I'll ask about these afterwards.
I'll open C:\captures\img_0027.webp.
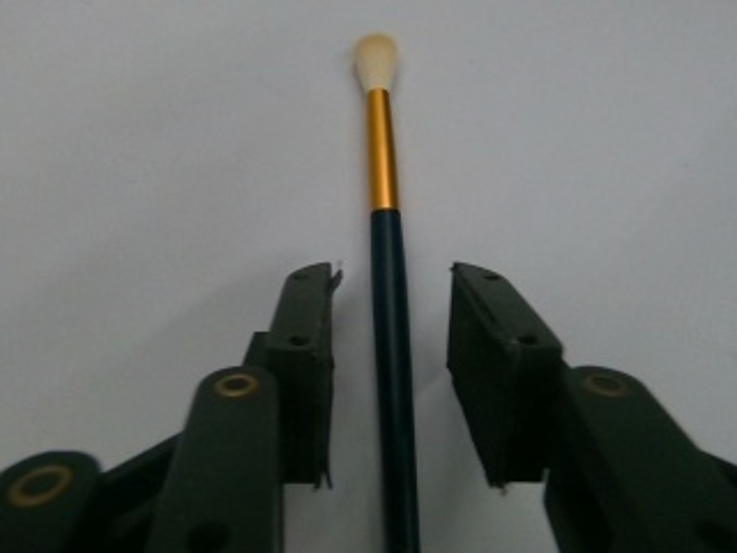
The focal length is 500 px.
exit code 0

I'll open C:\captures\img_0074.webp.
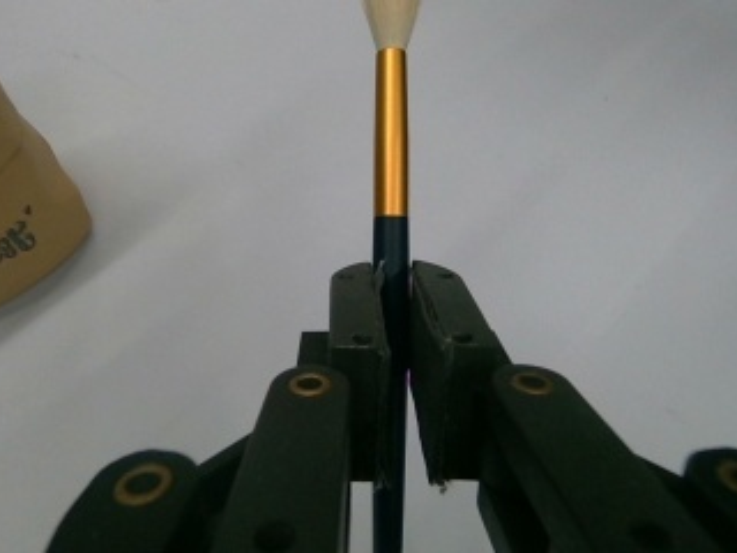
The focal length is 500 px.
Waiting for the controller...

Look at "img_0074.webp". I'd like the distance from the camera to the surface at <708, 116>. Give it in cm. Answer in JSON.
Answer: {"result_cm": 26}
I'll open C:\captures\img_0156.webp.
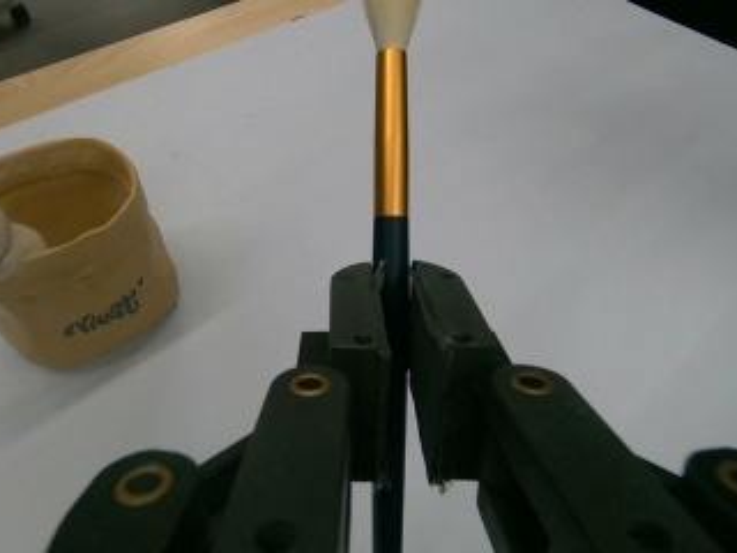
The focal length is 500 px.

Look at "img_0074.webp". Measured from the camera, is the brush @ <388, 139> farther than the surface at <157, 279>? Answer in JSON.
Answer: {"result": false}
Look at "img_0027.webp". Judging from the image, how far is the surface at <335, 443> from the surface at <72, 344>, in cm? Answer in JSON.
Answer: {"result_cm": 6}
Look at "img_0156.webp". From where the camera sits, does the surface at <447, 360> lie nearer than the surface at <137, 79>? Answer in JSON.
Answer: {"result": true}
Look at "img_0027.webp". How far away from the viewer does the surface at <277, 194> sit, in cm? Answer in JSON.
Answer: {"result_cm": 12}
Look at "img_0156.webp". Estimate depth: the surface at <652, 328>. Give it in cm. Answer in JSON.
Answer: {"result_cm": 27}
